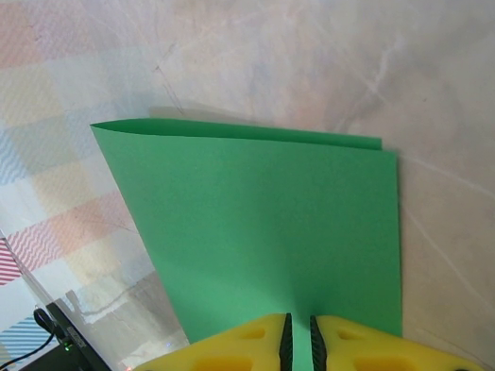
> How far would the fingers have to move in a straight line to touch the sheet at pixel (275, 220)?
Options: 19 mm | 31 mm
31 mm
